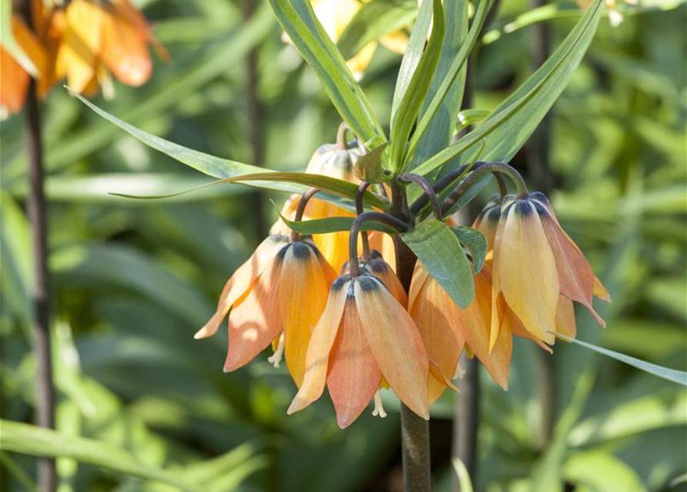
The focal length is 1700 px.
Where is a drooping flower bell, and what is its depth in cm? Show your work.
Pixel: (539, 270)
Endpoints: (518, 197), (553, 341)
Size in pixels = √((553 − 518)² + (341 − 197)²) = 148 px
Real size ≈ 5.3 cm
Distance from the camera = focal length × real size ÷ size in pixels = 1700 × 5.3 ÷ 148 = 60.9 cm
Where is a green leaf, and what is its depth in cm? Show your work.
Pixel: (190, 154)
Endpoints: (75, 95), (298, 191)
Size in pixels = √((298 − 75)² + (191 − 95)²) = 243 px
Real size ≈ 8.6 cm
Distance from the camera = focal length × real size ÷ size in pixels = 1700 × 8.6 ÷ 243 = 60.2 cm
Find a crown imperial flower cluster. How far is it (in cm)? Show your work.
Pixel: (386, 315)
Endpoints: (198, 334), (589, 269)
Size in pixels = √((589 − 198)² + (334 − 269)²) = 396 px
Real size ≈ 14.1 cm
Distance from the camera = focal length × real size ÷ size in pixels = 1700 × 14.1 ÷ 396 = 60.5 cm
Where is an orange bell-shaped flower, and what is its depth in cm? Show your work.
Pixel: (364, 351)
Endpoints: (350, 423), (367, 273)
Size in pixels = √((367 − 350)² + (423 − 273)²) = 151 px
Real size ≈ 5.3 cm
Distance from the camera = focal length × real size ÷ size in pixels = 1700 × 5.3 ÷ 151 = 59.7 cm
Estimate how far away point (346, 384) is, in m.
0.593
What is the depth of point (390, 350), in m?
0.587
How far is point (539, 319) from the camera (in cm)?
60.0
